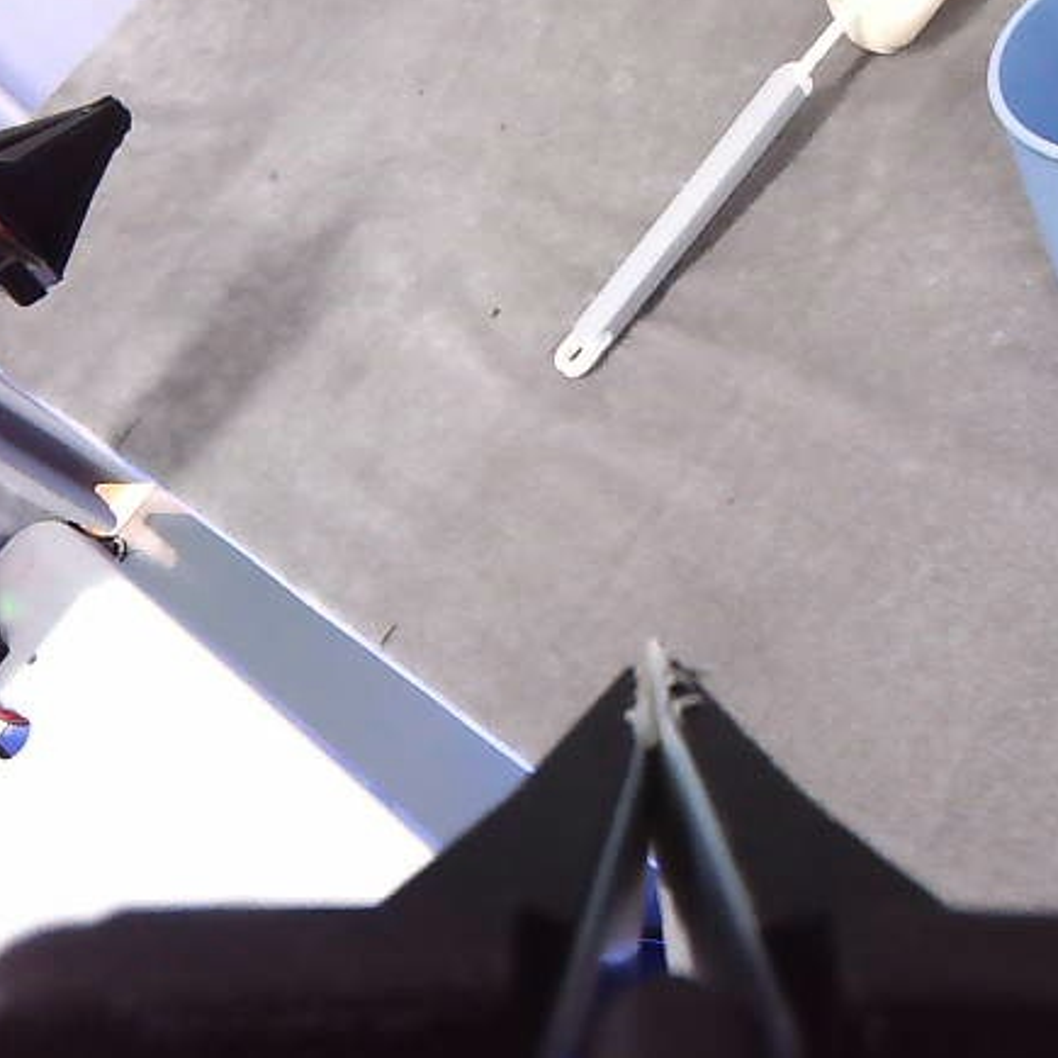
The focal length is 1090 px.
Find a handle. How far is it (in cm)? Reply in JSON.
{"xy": [786, 91], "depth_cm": 46.3}
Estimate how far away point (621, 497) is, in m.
0.428
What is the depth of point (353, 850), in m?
0.406
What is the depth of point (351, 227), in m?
0.570
